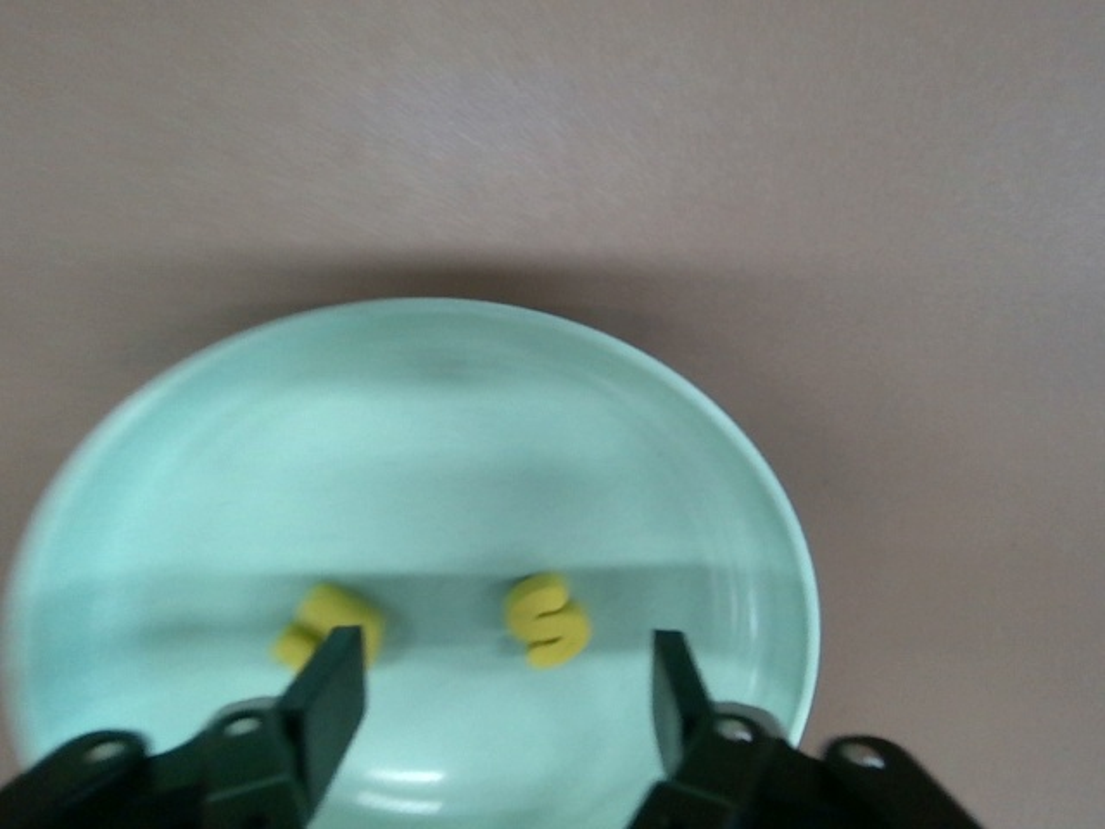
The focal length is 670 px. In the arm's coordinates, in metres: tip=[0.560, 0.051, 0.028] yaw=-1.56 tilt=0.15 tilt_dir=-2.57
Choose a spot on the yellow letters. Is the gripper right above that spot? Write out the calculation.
Yellow letters: pixel (548, 617)
Spot straight below the gripper: (510, 616)
Offset right in the image: about 0.011 m
Offset up in the image: about 0.000 m
Image right, in the arm's axes = (cos(yaw), sin(yaw)) = (cos(-1.56), sin(-1.56)) = (0.011, -1.000)
Image up, in the arm's axes = (-sin(yaw), cos(yaw)) = (1.000, 0.011)
Move = offset right * image right + offset up * image up = 0.011 * (0.011, -1.000) + 0.000 * (1.000, 0.011) = (0.000, -0.011) m
Target = tip + move = (0.560, 0.051) + (0.000, -0.011) = (0.560, 0.040) m
Distance to move = sqrt(0.000^2 + (-0.011)^2) = 0.011 m
Lined up (within 0.02 m)? 0.011 < 0.02, so yes
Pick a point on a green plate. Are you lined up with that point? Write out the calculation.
Green plate: pixel (189, 449)
Spot straight below the gripper: (510, 616)
Offset right in the image: about -0.076 m
Offset up in the image: about 0.052 m
Image right, in the arm's axes = (cos(yaw), sin(yaw)) = (cos(-1.56), sin(-1.56)) = (0.011, -1.000)
Image up, in the arm's axes = (-sin(yaw), cos(yaw)) = (1.000, 0.011)
Move = offset right * image right + offset up * image up = -0.076 * (0.011, -1.000) + 0.052 * (1.000, 0.011) = (0.051, 0.077) m
Target = tip + move = (0.560, 0.051) + (0.051, 0.077) = (0.611, 0.128) m
Distance to move = sqrt(0.051^2 + 0.077^2) = 0.092 m
Lined up (within 0.02 m)? 0.092 >= 0.02, so no
